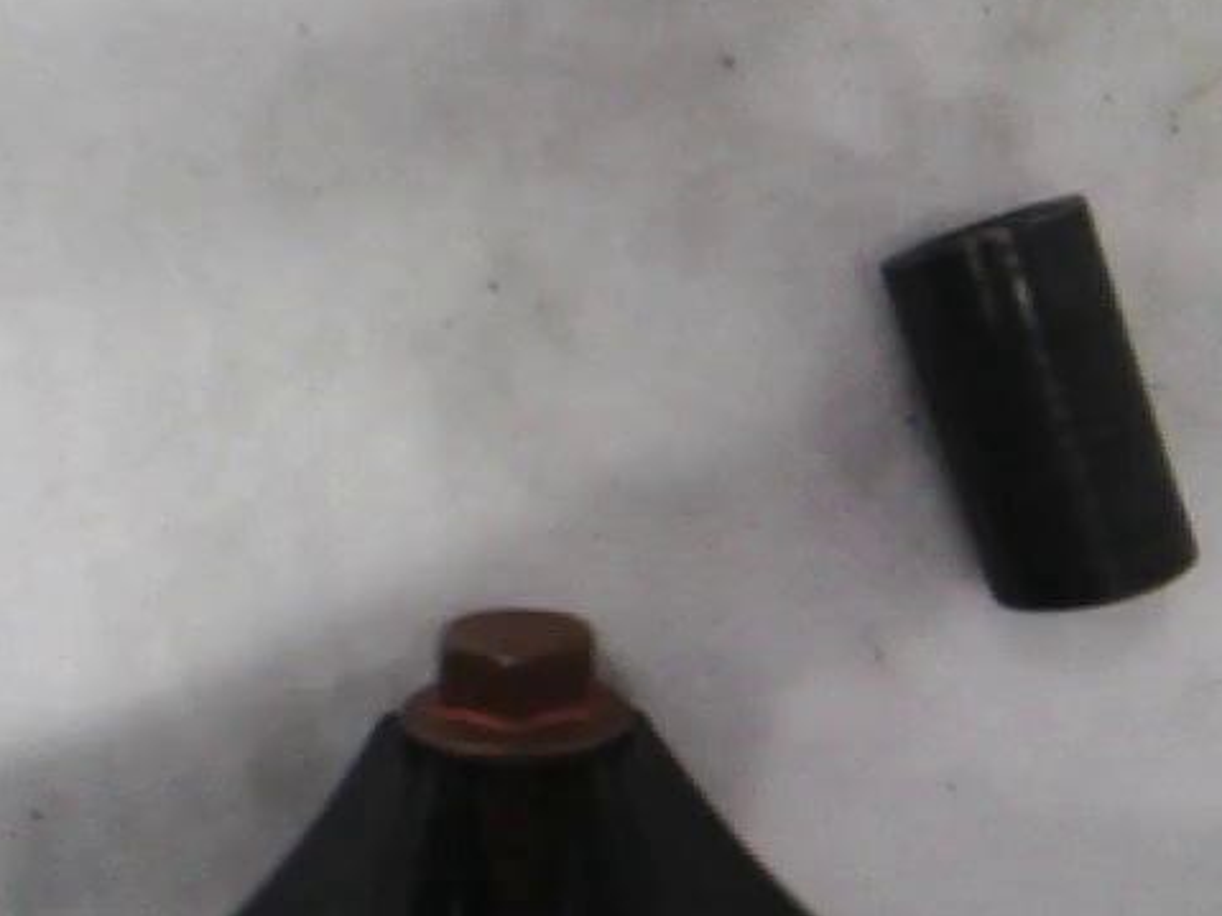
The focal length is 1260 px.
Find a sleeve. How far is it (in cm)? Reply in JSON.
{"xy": [1042, 401], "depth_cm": 9.9}
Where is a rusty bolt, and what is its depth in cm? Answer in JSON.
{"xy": [514, 679], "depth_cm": 10.7}
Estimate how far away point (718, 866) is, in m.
0.09
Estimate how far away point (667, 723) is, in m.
0.12
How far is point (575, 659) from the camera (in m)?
0.11
